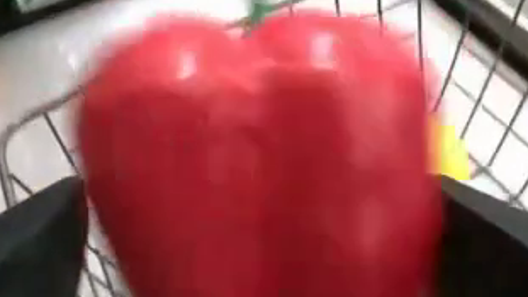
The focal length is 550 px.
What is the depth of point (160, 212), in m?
0.090
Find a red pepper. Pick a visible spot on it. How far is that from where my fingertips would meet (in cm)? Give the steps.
Where the fingertips would meet: at (260, 204), depth ≈ 10.9 cm
Red pepper: at (260, 202), depth ≈ 8.9 cm
Ahead = object depth − fingertip depth = 8.9 − 10.9 = -2.0 cm
Right of the fingertips ≈ -0.2 cm
Down from the fingertips ≈ -0.4 cm
Total distance = √(ahead² + right² + down²) = √((-2.0)² + (-0.2)² + (-0.4)²) = 2.0 cm
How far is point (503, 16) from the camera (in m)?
0.427
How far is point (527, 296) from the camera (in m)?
0.075
